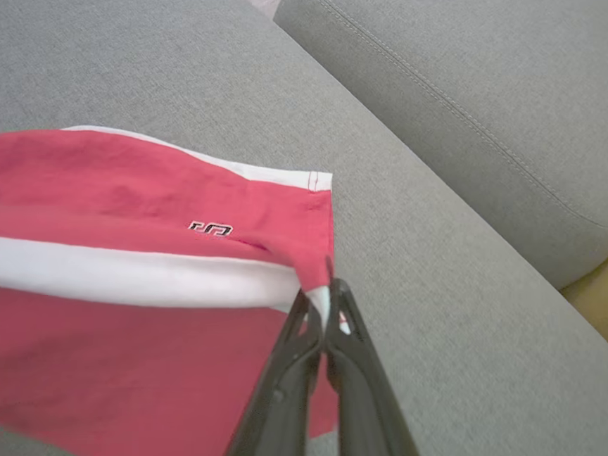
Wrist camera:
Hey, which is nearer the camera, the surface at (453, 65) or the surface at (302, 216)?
The surface at (302, 216) is closest.
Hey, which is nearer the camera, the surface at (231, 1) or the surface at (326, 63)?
The surface at (231, 1) is closest.
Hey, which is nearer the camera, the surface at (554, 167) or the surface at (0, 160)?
The surface at (0, 160) is closest.
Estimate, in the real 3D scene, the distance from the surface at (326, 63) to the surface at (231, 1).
The distance is about 0.143 meters.
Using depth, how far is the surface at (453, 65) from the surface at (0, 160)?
approx 0.441 meters
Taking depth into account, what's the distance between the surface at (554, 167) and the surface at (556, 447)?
Estimated: 0.298 meters.
